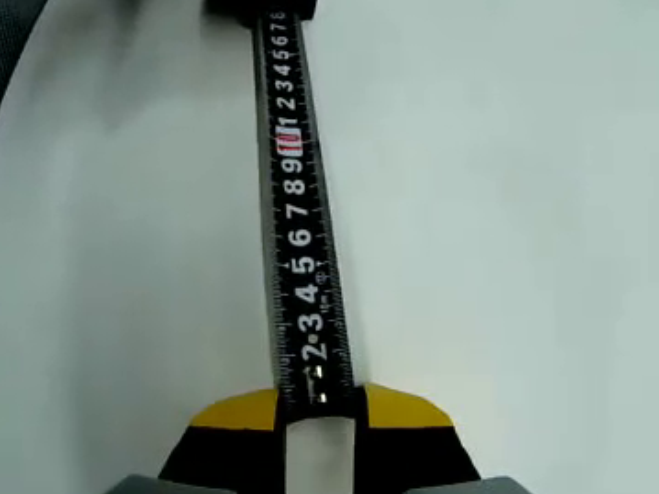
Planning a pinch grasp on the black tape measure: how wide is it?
21 mm.

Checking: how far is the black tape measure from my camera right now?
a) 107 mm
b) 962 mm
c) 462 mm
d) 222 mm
a) 107 mm

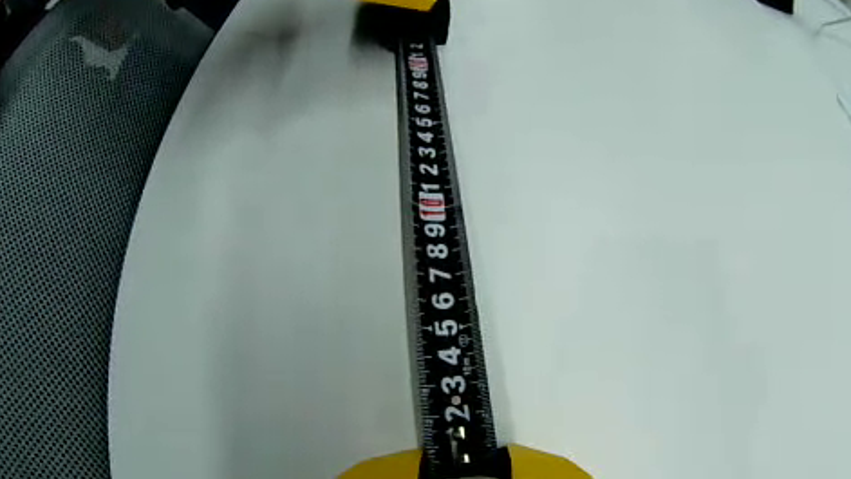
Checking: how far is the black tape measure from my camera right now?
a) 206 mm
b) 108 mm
b) 108 mm

